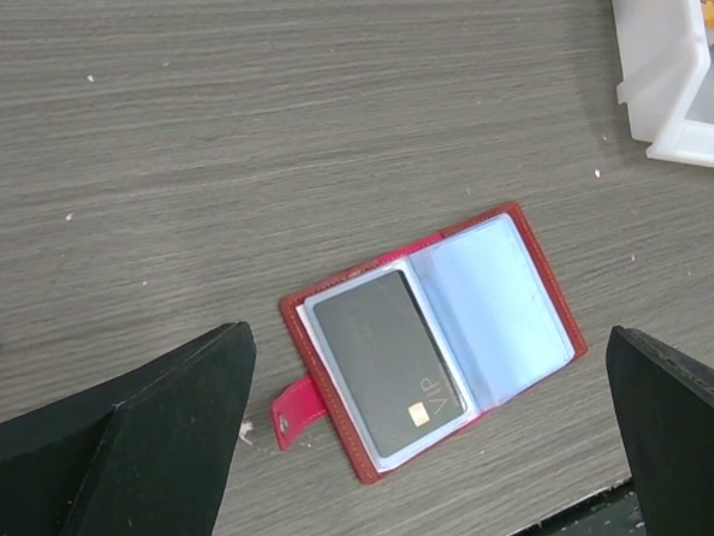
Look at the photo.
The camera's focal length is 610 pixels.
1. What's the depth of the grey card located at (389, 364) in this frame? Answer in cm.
Somewhere near 31.9 centimeters.
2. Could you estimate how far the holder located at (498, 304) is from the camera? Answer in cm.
Around 34.2 centimeters.
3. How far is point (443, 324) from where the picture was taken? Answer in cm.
I'd estimate 33.3 centimeters.
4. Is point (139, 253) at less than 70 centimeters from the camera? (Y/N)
Y
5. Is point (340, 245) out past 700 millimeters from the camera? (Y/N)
N
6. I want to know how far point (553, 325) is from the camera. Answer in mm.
Looks like 350 millimeters.
